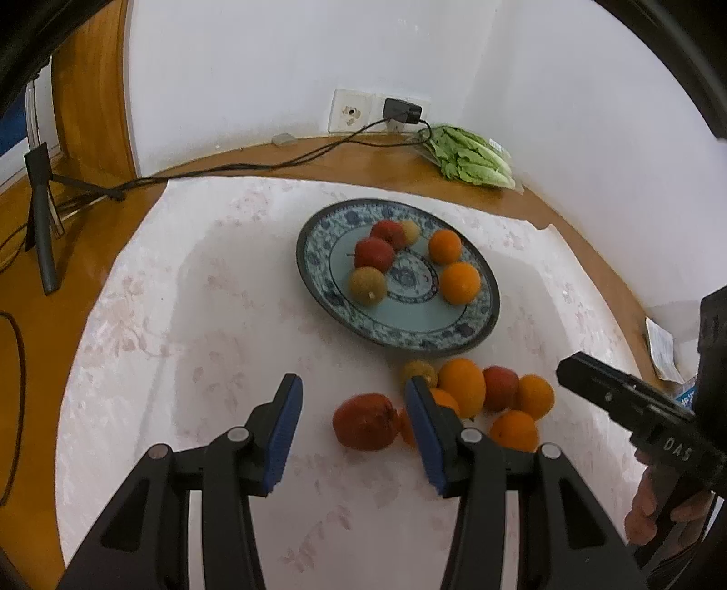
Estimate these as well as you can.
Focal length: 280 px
Next: pixel 278,219 or pixel 564,202, which is closer to the camera?
[A] pixel 278,219
[B] pixel 564,202
=> A
Which sits closer to the camera, pixel 155,453 or pixel 569,311, in this frame?
[A] pixel 155,453
[B] pixel 569,311
=> A
How far back from the lens is pixel 571,187?
[A] 451mm
[B] 118mm
[C] 60mm
[D] 231mm
=> A
Distance from camera to pixel 165,153: does it exceed 600mm?
[A] No
[B] Yes
=> A
